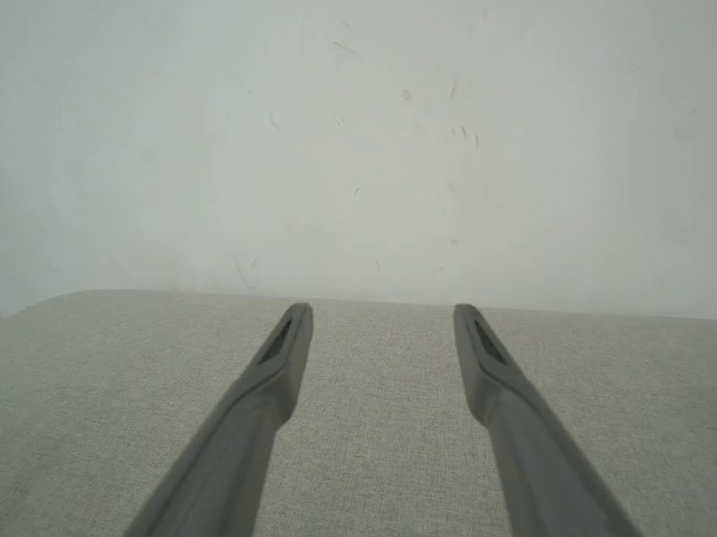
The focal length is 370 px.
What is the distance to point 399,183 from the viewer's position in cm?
54.6

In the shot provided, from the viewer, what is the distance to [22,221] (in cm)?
76.6

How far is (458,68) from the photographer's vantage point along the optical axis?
0.461 m

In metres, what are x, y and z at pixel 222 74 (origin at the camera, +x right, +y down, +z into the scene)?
(-0.196, -0.280, 0.542)

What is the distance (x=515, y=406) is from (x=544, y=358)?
310 millimetres

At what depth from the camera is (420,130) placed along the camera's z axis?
506 millimetres

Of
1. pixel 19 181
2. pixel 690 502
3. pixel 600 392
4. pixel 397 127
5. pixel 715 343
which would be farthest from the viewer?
pixel 19 181

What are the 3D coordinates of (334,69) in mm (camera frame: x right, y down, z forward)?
(-33, -270, 500)

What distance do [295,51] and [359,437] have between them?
1.600 feet

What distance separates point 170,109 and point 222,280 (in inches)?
11.81

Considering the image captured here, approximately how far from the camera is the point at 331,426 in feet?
0.913

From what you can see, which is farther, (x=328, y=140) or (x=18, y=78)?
(x=18, y=78)

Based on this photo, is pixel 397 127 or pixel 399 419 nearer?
pixel 399 419

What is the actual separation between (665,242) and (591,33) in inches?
11.91

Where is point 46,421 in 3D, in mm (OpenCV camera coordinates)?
(-255, 126, 310)

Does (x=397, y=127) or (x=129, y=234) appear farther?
(x=129, y=234)

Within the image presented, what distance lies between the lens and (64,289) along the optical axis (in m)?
0.829

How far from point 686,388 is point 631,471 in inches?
5.00

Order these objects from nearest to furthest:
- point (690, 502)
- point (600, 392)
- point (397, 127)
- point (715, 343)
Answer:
point (690, 502)
point (600, 392)
point (715, 343)
point (397, 127)

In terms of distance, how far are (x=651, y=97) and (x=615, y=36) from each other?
0.287ft

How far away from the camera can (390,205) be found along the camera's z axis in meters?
0.564

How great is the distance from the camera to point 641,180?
0.463 metres

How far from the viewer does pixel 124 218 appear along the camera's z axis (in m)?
0.702
